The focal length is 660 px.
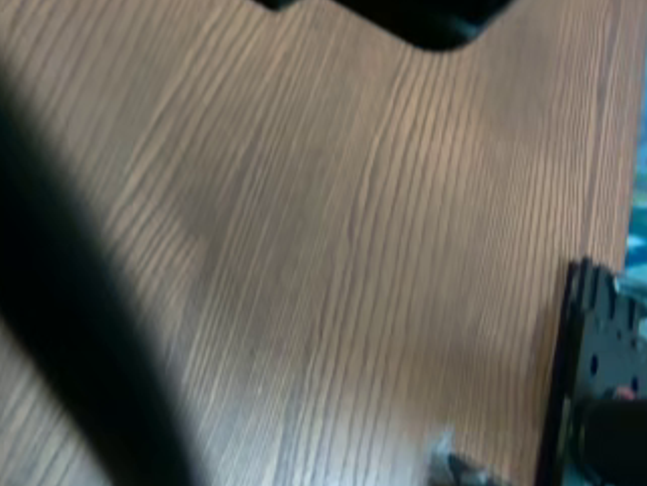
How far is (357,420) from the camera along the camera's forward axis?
45.9 cm

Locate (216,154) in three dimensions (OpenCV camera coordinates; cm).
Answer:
(-7.8, -6.4, 46.6)

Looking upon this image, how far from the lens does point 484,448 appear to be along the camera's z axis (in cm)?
50.5

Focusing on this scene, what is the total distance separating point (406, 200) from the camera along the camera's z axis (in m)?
0.540

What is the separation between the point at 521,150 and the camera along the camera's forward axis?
622mm

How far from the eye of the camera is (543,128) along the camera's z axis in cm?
64.6

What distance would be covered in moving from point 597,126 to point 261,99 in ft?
1.175

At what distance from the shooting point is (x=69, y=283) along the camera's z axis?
38.7cm

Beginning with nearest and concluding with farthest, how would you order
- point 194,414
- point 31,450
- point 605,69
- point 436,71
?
point 31,450, point 194,414, point 436,71, point 605,69

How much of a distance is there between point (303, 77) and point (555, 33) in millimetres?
307

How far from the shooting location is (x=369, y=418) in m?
0.464

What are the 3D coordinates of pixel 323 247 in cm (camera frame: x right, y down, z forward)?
(-0.2, 0.3, 48.8)

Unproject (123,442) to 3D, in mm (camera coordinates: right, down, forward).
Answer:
(-119, 119, 376)

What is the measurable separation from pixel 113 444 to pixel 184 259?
0.418 ft

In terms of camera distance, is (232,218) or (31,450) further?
(232,218)

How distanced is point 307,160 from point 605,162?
12.68 inches

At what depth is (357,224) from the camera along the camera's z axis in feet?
1.670

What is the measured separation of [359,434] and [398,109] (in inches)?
10.51

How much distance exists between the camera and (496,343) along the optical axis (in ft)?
1.774

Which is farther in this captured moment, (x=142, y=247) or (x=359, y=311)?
(x=359, y=311)

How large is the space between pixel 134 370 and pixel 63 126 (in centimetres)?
16.9

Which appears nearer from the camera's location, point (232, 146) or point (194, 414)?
point (194, 414)

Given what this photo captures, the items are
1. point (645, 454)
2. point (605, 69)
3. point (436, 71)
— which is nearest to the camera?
point (645, 454)
